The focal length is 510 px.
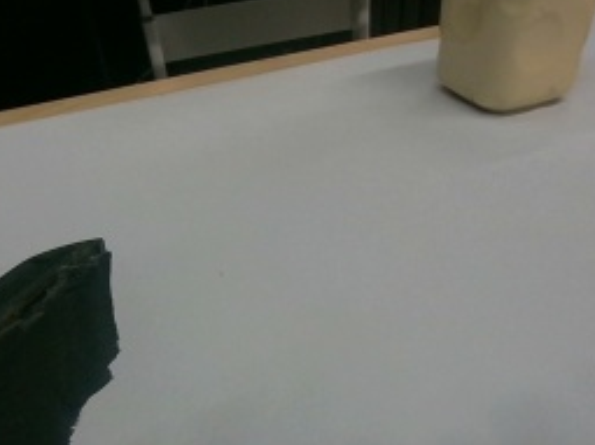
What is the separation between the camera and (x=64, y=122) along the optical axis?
40.0 cm

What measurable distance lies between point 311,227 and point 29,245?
14.8 centimetres

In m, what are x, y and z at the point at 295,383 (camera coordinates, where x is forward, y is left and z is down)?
(0.186, 0.001, 0.060)

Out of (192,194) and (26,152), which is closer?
(192,194)

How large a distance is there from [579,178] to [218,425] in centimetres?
24.2

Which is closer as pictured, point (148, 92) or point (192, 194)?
point (192, 194)

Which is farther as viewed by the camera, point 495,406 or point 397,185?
point 397,185

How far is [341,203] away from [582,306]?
13.0 cm

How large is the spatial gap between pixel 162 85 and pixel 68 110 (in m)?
0.090

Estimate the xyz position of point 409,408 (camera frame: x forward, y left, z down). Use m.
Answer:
(0.174, -0.039, 0.066)

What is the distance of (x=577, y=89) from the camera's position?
0.393m

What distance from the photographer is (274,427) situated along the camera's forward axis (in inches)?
6.78

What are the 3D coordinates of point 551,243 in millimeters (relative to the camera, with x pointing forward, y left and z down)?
(242, -124, 10)

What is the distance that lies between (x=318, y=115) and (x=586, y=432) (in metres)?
0.278

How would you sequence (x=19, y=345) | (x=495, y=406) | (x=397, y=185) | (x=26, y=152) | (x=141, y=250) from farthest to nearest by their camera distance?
(x=26, y=152) > (x=397, y=185) > (x=141, y=250) > (x=495, y=406) > (x=19, y=345)

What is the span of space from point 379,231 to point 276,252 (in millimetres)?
54

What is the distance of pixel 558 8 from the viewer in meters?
0.321

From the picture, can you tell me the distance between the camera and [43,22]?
153.2cm

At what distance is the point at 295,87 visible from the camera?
0.429m

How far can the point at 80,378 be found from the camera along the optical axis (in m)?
0.079

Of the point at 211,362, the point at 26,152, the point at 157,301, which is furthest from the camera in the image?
the point at 26,152

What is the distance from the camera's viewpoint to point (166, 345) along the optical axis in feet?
0.675

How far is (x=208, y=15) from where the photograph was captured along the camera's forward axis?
5.535 feet
